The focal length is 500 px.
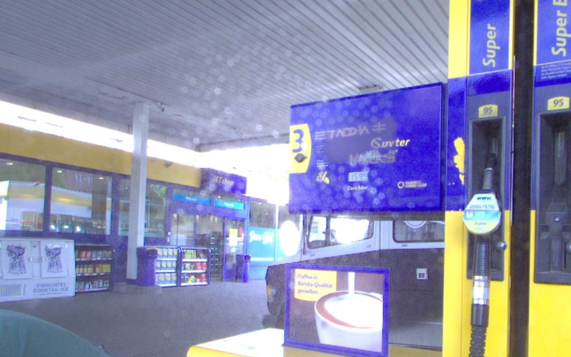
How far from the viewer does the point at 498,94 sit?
140 cm

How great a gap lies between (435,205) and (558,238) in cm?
29

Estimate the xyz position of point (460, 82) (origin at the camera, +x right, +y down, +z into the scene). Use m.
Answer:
(0.50, -0.25, 1.41)

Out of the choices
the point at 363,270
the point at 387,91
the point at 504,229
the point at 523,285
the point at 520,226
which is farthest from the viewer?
the point at 363,270

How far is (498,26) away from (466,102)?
0.18 m

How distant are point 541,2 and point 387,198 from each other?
537mm

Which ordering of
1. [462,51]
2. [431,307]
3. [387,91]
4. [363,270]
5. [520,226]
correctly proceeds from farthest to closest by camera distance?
1. [363,270]
2. [431,307]
3. [462,51]
4. [387,91]
5. [520,226]

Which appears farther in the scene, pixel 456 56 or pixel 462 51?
pixel 462 51

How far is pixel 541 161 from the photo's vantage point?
1.18 metres

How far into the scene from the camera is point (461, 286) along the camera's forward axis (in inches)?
197

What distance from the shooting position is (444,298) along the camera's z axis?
5.12 m

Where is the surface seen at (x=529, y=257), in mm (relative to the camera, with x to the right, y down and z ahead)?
(638, 197, 1261)

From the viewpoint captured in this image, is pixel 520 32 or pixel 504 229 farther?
pixel 520 32

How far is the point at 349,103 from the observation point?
1398 millimetres

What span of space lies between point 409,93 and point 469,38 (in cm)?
29

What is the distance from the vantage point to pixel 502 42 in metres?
1.17

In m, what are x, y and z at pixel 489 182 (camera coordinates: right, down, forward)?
(0.53, 0.01, 1.27)

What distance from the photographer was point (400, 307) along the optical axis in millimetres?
5336

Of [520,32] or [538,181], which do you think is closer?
[520,32]

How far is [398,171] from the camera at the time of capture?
128cm

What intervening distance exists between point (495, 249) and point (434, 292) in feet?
13.9

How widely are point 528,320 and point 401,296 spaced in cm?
126

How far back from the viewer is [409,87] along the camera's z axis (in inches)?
51.1
